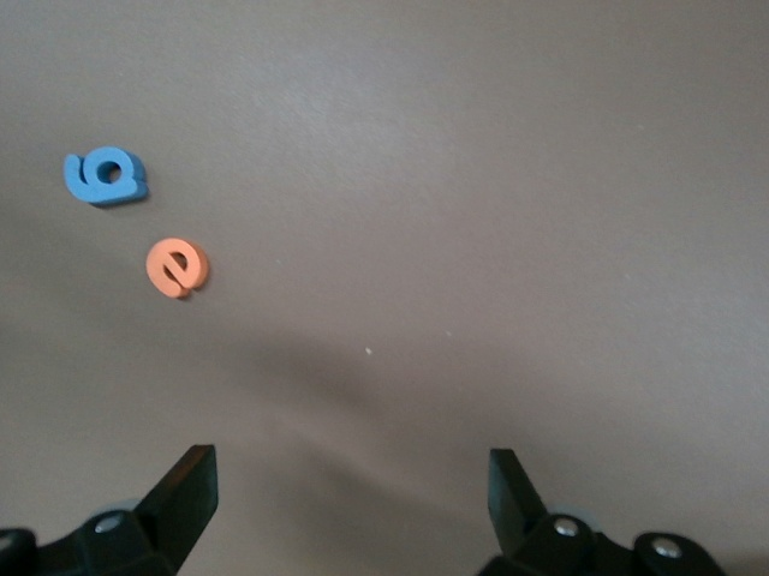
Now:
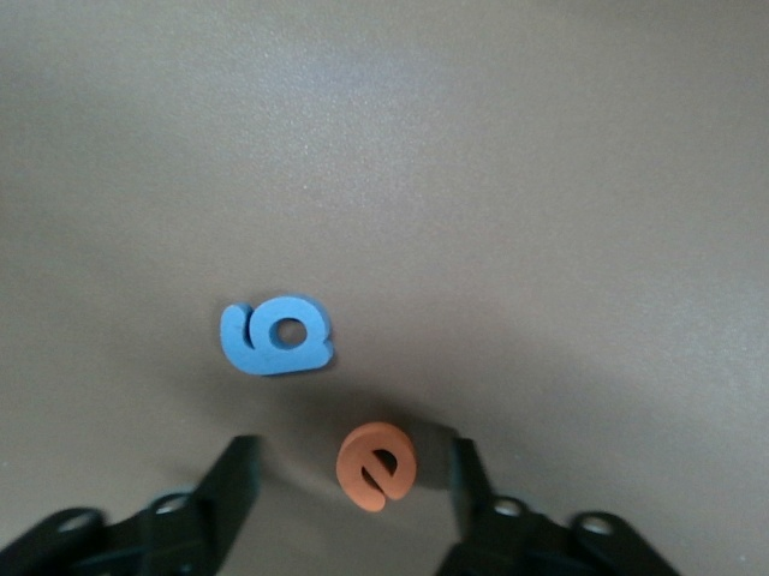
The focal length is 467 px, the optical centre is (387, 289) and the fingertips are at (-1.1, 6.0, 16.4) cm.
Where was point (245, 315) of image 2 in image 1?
[80, 160]
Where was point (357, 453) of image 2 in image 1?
[160, 255]
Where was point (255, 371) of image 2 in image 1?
[87, 199]
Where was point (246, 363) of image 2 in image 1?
[82, 193]
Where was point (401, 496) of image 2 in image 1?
[191, 284]
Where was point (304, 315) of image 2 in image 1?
[119, 159]
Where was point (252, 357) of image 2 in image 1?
[86, 189]
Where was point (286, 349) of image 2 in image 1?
[108, 183]
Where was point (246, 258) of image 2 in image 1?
[83, 124]
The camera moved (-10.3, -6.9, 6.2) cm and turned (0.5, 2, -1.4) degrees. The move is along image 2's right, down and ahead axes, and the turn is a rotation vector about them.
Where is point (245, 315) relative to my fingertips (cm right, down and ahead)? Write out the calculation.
In image 1: (80, 160)
Lens distortion: small
With the camera's turn undone = (80, 160) rotated by (-0.5, -2, 1.4) degrees = (60, 154)
Disparity in x = 60 - 245 = -185 px
Pixels from centre = 60 - 387 = -327 px
Depth = (focal length * move right - pixels from centre * move ahead) / disparity = (467 * (-10.3) - (-327) * 6.2) / (-185) = (-4810.1 - (-2027.4)) / (-185) = -2782.7 / (-185) = 15.0 cm
Right of the camera = (x - centre x) * depth / focal length = (245 - 387) * 15.0 / 467 = -4.6 cm
Down from the camera = (y - centre y) * depth / focal length = (315 - 289) * 15.0 / 467 = 0.8 cm
From the fingertips = (right, down, depth) - fingertips = (-4.6, 0.8, 15.0) - (-1.1, 6.0, 16.4) = (-3.5, -5.2, -1.4) cm
Between the fingers? no
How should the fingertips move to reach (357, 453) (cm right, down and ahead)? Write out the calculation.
In image 1: (160, 255)
Lens distortion: small
With the camera's turn undone = (160, 255) rotated by (-0.5, -2, 1.4) degrees = (141, 253)
Disparity in x = 141 - 357 = -216 px
Pixels from centre = 141 - 387 = -246 px
Depth = (focal length * move right - pixels from centre * move ahead) / disparity = (467 * (-10.3) - (-246) * 6.2) / (-216) = (-4810.1 - (-1525.2)) / (-216) = -3284.9 / (-216) = 15.2 cm
Right of the camera = (x - centre x) * depth / focal length = (357 - 387) * 15.2 / 467 = -1.0 cm
Down from the camera = (y - centre y) * depth / focal length = (453 - 289) * 15.2 / 467 = 5.3 cm
From the fingertips = (right, down, depth) - fingertips = (-1.0, 5.3, 15.2) - (-1.1, 6.0, 16.4) = (0.1, -0.7, -1.2) cm
Between the fingers? yes
